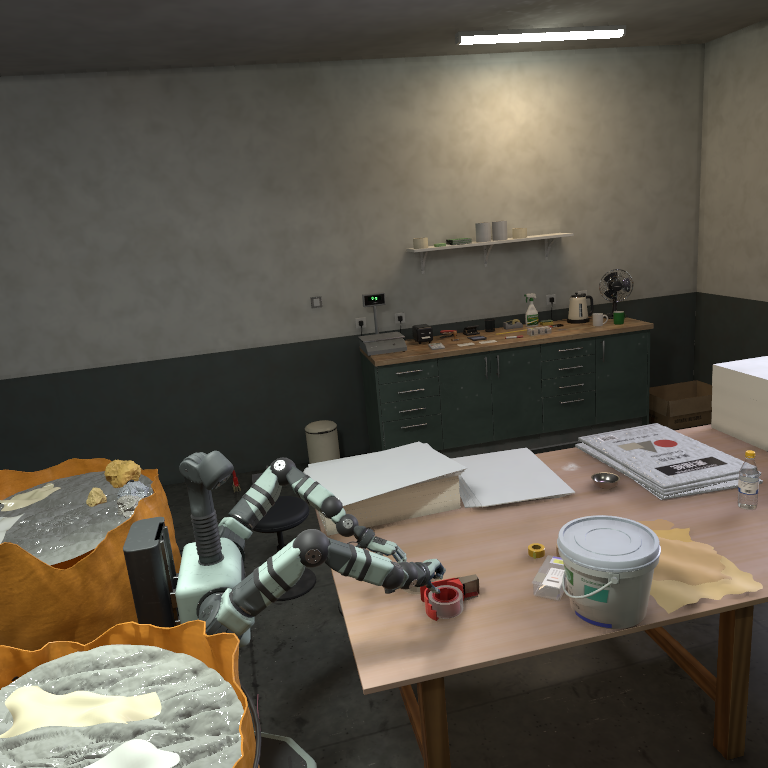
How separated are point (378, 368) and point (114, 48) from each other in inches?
101.36

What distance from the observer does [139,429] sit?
493.7 cm

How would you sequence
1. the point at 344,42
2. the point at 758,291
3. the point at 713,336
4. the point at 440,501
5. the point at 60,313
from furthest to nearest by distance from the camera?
the point at 713,336 → the point at 758,291 → the point at 60,313 → the point at 344,42 → the point at 440,501

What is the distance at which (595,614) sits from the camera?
177.2 centimetres

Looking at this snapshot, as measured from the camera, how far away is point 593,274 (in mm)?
5449

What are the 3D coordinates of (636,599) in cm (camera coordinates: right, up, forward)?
(68.1, -58.1, 173.9)

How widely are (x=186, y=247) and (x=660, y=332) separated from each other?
13.284ft

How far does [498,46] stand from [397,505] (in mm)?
3713

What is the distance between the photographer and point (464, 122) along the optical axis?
4932 millimetres

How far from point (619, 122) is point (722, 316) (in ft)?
5.976

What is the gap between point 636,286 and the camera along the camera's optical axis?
556.0 centimetres

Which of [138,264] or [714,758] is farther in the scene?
[138,264]

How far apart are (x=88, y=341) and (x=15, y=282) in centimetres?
61.6

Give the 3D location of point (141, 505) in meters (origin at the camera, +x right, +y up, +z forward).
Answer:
(-0.826, -0.414, 2.195)

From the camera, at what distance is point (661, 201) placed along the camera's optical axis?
5426mm

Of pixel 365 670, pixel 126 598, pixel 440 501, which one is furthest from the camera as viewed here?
pixel 440 501

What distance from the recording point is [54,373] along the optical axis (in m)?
4.715

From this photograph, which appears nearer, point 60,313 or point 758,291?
point 60,313

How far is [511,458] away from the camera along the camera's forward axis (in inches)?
117.04

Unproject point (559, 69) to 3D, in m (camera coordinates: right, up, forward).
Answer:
(1.359, 2.435, 4.991)

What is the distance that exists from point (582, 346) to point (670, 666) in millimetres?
2706

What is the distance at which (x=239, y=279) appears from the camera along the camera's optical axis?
190.89 inches

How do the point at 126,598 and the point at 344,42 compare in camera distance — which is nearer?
the point at 126,598
